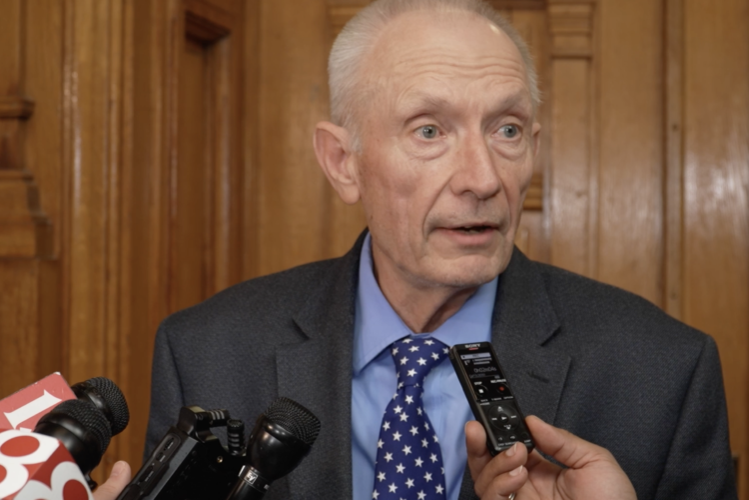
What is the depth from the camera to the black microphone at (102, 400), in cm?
119.1
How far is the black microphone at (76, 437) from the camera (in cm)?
113.8
